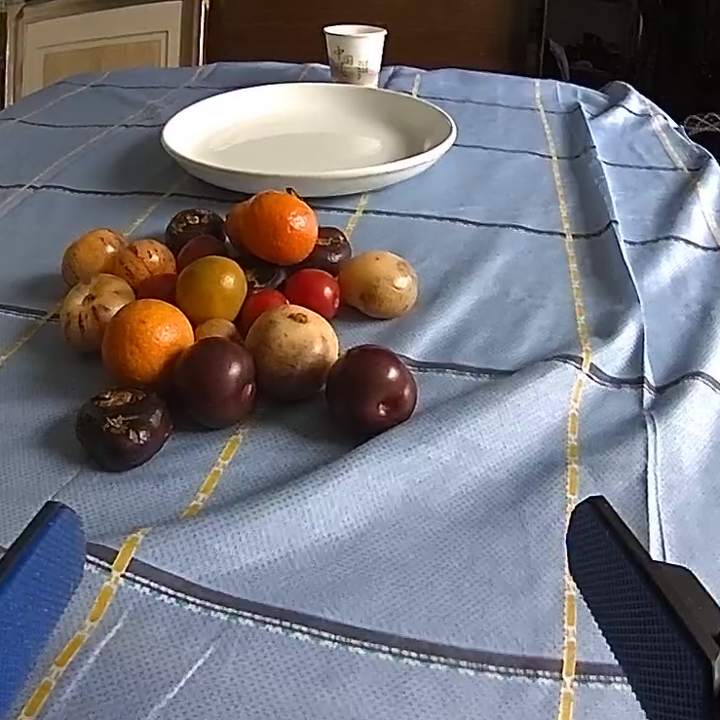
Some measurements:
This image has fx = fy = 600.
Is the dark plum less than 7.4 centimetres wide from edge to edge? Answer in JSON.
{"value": true}

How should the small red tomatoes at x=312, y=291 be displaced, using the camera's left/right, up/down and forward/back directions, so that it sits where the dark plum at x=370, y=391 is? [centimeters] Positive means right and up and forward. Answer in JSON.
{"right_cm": 2.7, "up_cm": -4.7, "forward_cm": -7.1}

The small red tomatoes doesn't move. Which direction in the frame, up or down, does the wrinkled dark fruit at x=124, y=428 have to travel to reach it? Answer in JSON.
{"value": "up"}

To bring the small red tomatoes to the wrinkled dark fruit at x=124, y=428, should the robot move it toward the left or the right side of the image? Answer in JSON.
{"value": "left"}

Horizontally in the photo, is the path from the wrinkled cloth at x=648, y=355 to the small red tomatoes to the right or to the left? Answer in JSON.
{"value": "left"}

